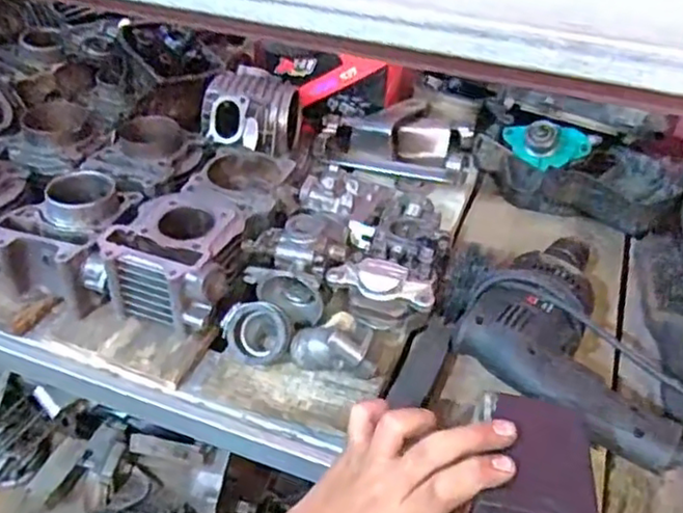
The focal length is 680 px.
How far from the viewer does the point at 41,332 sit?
644mm

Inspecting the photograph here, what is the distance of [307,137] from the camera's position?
0.873 metres

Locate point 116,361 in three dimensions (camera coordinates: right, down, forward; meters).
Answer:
(-0.200, 0.094, 0.603)

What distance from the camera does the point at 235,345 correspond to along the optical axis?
23.17 inches

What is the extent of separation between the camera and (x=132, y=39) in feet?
2.481

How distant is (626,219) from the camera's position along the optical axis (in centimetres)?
70.8

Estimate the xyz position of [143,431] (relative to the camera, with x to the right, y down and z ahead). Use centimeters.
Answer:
(-27.6, 24.4, 94.7)

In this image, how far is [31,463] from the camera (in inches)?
43.64

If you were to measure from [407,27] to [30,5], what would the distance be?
33.48 inches

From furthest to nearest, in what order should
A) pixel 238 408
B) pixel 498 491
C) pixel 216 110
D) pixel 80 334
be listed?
pixel 216 110 → pixel 80 334 → pixel 238 408 → pixel 498 491

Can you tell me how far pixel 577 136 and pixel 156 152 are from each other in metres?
0.477

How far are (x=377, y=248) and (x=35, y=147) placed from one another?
0.386m

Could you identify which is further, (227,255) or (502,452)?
(227,255)

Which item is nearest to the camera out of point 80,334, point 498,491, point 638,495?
point 498,491

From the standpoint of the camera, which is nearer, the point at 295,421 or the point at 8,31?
the point at 295,421

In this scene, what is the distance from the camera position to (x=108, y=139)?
0.764 m

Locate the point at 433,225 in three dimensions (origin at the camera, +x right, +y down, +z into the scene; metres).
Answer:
(0.092, -0.031, 0.680)

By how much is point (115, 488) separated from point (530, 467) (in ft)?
2.240

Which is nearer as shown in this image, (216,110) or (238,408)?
(238,408)

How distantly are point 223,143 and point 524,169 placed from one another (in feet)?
1.151

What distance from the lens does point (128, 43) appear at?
2.501 ft

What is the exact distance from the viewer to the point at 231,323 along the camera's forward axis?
0.588 metres

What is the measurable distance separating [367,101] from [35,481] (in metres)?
0.809
